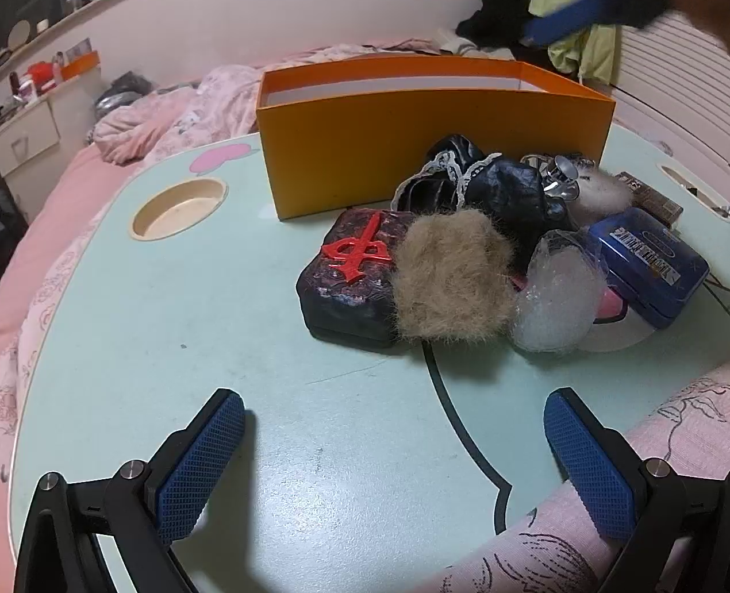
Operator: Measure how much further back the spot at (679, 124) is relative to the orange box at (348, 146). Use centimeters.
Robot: The gap is 44.6 centimetres.
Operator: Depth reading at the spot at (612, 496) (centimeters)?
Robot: Looks like 5.6 centimetres.
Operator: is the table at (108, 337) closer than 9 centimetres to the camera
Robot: No
